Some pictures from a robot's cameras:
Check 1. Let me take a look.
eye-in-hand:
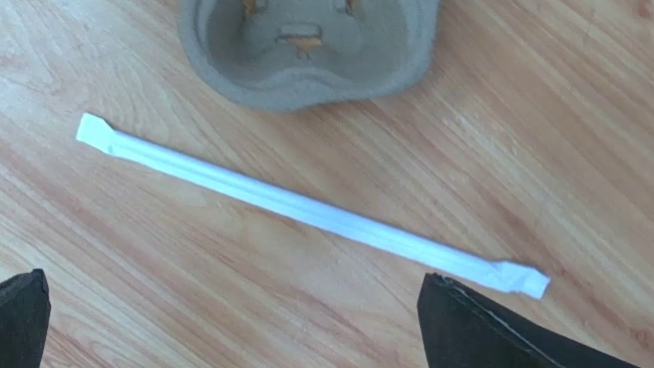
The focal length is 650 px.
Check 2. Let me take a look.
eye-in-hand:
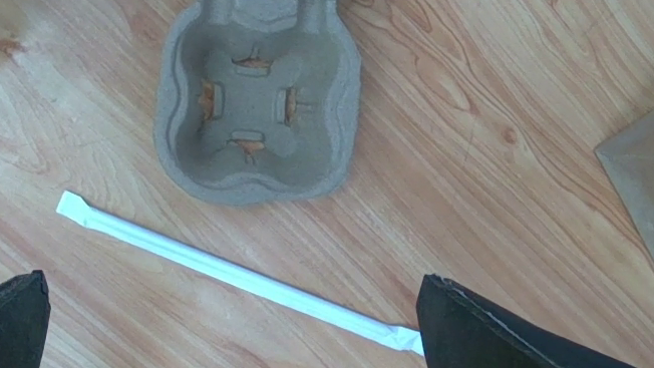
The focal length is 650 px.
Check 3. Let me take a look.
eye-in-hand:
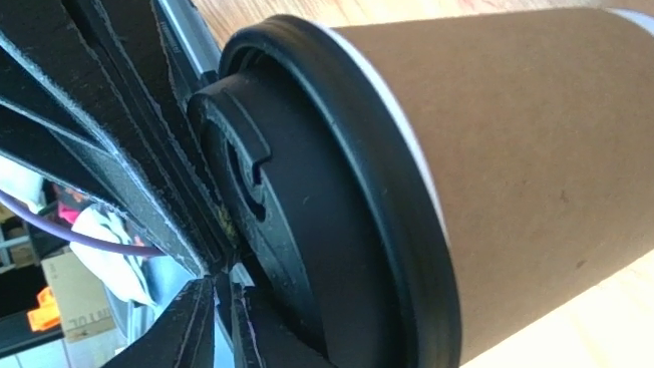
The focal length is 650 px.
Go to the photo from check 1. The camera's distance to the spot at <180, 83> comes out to 30.2 centimeters.
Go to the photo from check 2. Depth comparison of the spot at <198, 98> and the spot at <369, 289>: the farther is the spot at <369, 289>.
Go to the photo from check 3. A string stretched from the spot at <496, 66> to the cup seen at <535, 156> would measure 1.8 centimeters.
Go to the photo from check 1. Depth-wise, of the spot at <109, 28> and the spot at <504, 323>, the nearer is the spot at <504, 323>.
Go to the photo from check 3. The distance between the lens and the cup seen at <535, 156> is 12.1 centimeters.
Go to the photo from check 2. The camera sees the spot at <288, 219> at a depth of 38.4 centimeters.
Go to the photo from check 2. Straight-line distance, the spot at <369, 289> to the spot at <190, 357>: 11.7 centimeters.
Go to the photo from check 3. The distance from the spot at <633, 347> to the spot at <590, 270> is 7.6 centimeters.
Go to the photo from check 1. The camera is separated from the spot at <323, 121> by 31.3 centimeters.
